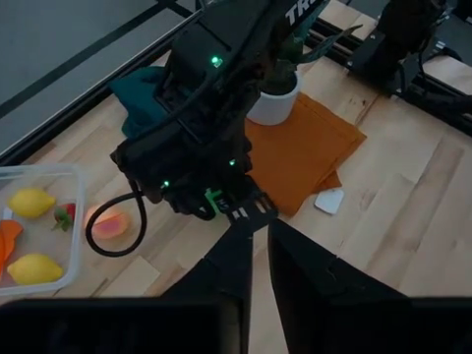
Determine whether the peach at (111, 225) must be displaced right or left in the image frame to align with the gripper. Answer: right
Considering the location of the red berry at (63, 216), what displacement along the camera's left/right, up/down and forward/back would the peach at (111, 225) need to reach it? [centimetres] Answer: left by 7.7 centimetres, up by 1.0 centimetres, forward by 1.9 centimetres
